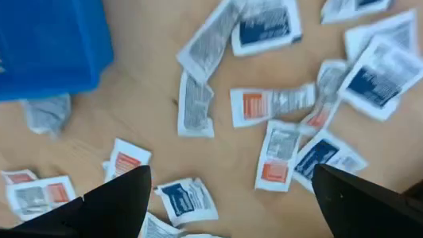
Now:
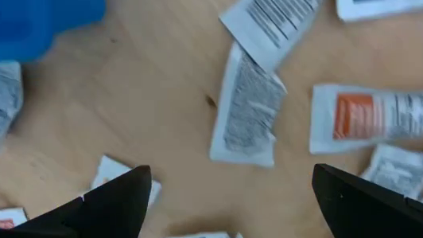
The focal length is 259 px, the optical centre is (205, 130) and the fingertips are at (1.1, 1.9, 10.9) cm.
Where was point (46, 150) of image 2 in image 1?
[83, 137]
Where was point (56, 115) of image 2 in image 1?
[89, 116]
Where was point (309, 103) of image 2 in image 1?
[229, 100]
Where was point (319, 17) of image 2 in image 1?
[225, 55]
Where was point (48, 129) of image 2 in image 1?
[84, 125]
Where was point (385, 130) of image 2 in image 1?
[270, 111]
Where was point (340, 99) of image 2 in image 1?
[245, 96]
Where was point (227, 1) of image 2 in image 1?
[179, 48]
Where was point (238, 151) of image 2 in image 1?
[193, 129]
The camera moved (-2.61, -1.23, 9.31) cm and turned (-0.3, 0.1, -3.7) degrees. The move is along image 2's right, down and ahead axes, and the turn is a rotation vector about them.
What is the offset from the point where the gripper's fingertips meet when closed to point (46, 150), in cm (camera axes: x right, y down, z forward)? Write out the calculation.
Same point in image 1: (83, 137)
Lens distortion: small
With the camera's turn undone = (83, 137) rotated by (0.3, -0.1, 3.7) degrees = (82, 128)
Parallax in x = 82 - 46 = 36 px
Pixels from centre = 82 - 205 = -123 px
Depth = (focal length · move right - pixels from centre · move ahead) / parallax = (259 · (-2.61) - (-123) · 9.31) / 36 = (-675.99 - (-1145.13)) / 36 = 469.14 / 36 = 13.0 cm
Right of the camera = (x - centre x) · depth / focal length = (46 - 205) · 13.0 / 259 = -8.0 cm
Down from the camera = (y - centre y) · depth / focal length = (150 - 130) · 13.0 / 259 = 1.0 cm
Offset = (right, down, depth) - fingertips = (-8.0, 1.0, 13.0) - (1.1, 1.9, 10.9) = (-9.1, -0.9, 2.1) cm
Between the fingers? no
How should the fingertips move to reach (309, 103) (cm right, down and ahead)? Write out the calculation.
Same point in image 1: (229, 100)
Lens distortion: small
With the camera's turn undone = (229, 100) rotated by (0.3, -0.1, 3.7) degrees = (230, 100)
Parallax in x = 230 - 309 = -79 px
Pixels from centre = 230 - 205 = 25 px
Depth = (focal length · move right - pixels from centre · move ahead) / parallax = (259 · (-2.61) - 25 · 9.31) / (-79) = (-675.99 - 232.75) / (-79) = -908.74 / (-79) = 11.5 cm
Right of the camera = (x - centre x) · depth / focal length = (309 - 205) · 11.5 / 259 = 4.6 cm
Down from the camera = (y - centre y) · depth / focal length = (103 - 130) · 11.5 / 259 = -1.2 cm
Offset = (right, down, depth) - fingertips = (4.6, -1.2, 11.5) - (1.1, 1.9, 10.9) = (3.5, -3.1, 0.6) cm
Between the fingers? no
